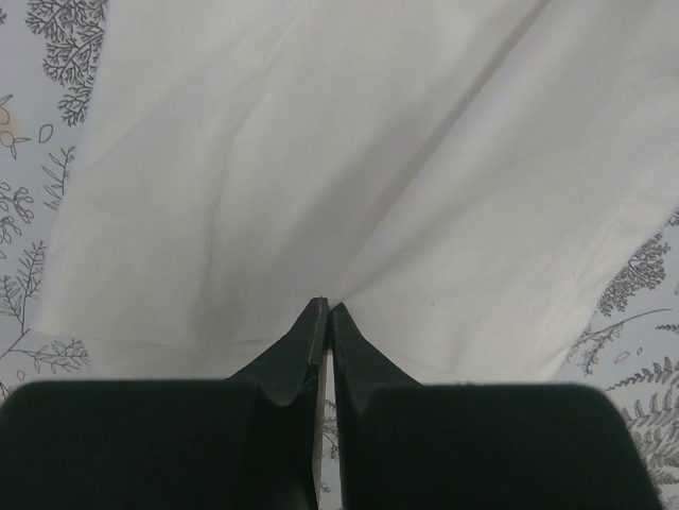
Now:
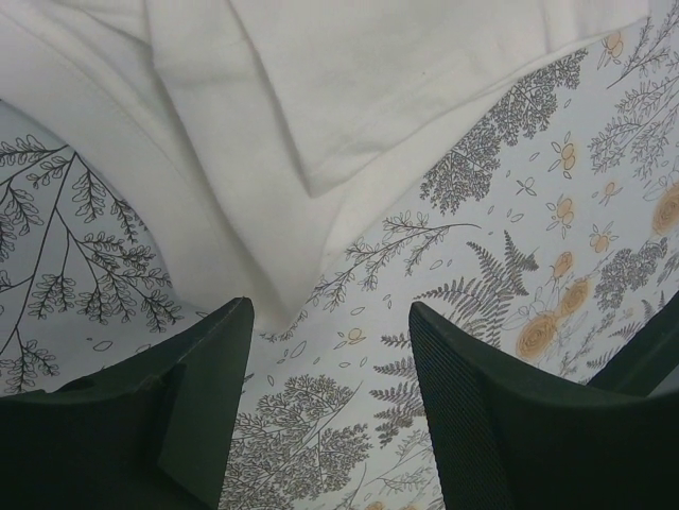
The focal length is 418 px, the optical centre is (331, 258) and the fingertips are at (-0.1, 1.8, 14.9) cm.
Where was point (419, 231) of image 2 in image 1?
[586, 337]
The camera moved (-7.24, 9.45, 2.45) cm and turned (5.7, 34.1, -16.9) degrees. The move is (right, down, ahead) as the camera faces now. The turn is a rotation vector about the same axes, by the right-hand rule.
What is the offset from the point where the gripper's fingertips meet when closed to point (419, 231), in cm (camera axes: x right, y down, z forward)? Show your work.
Same point in image 1: (586, 337)
Lens distortion: small
With the camera's turn undone = (586, 337) rotated by (-5.7, -34.1, 16.9) degrees = (282, 397)
Disparity in y = 397 - 231 = 166 px
Pixels from centre = 397 - 258 = 139 px
Depth = (focal length * move down - pixels from centre * move ahead) / disparity = (418 * 9.45 - 139 * 2.45) / 166 = (3950.1 - 340.55) / 166 = 3609.55 / 166 = 21.7 cm
Right of the camera = (x - centre x) * depth / focal length = (419 - 331) * 21.7 / 418 = 4.6 cm
Down from the camera = (y - centre y) * depth / focal length = (231 - 258) * 21.7 / 418 = -1.4 cm
Offset = (right, down, depth) - fingertips = (4.6, -1.4, 21.7) - (-0.1, 1.8, 14.9) = (4.7, -3.2, 6.8) cm
If I closed now, would that point be between the fingertips? no
